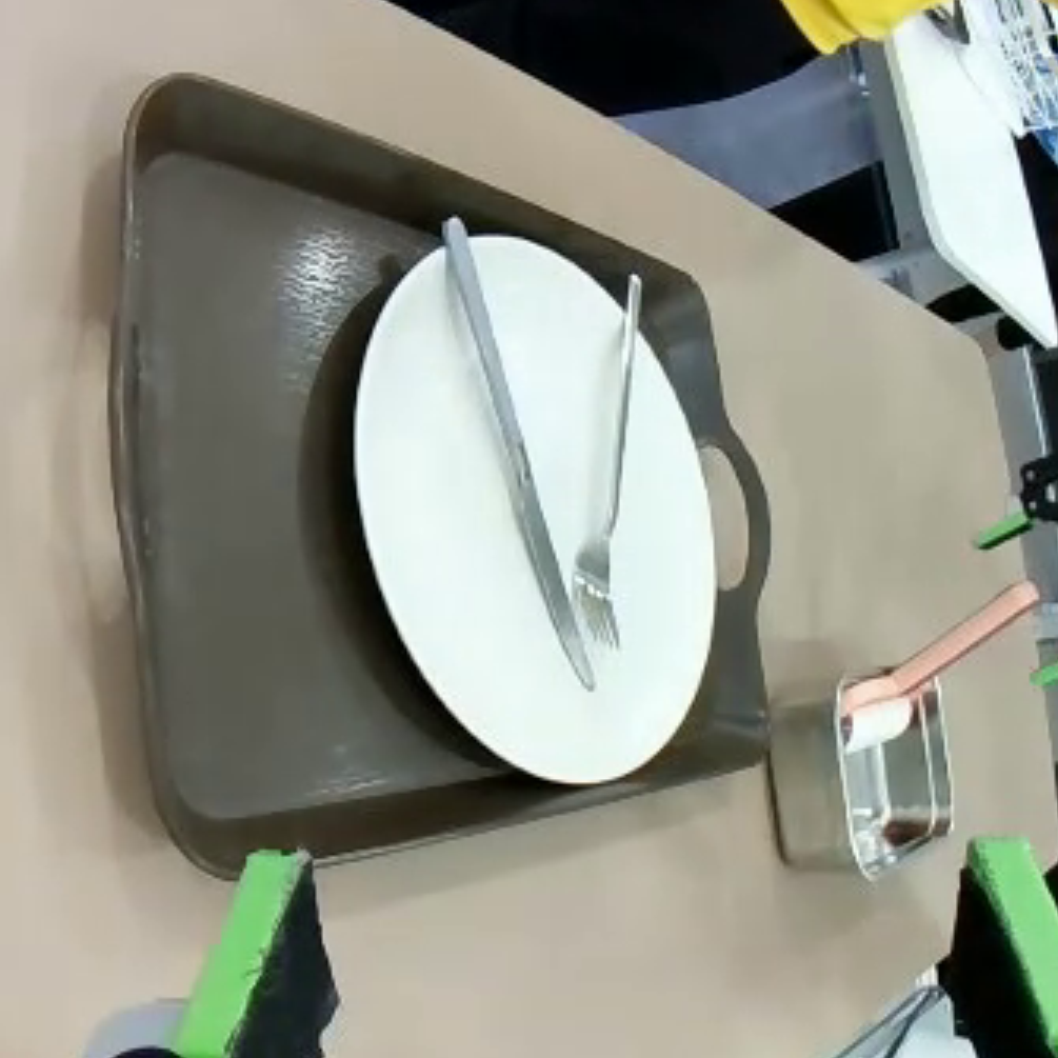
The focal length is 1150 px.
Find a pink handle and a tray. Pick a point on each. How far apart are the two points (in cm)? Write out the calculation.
Pink handle: at (1021, 595), depth ≈ 68.4 cm
Tray: at (292, 721), depth ≈ 40.5 cm
Gap across the image ≈ 37.0 cm
Depth gap = 68.4 - 40.5 = 27.9 cm
Distance = √(gap across the image² + depth gap²) = √(37.0² + 27.9²) = 46.3 cm
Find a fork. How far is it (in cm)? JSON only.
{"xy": [595, 563], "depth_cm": 55.4}
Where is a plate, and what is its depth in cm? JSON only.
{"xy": [446, 547], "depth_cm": 46.7}
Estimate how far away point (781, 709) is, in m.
0.684
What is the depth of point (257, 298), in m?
0.424
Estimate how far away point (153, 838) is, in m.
0.349
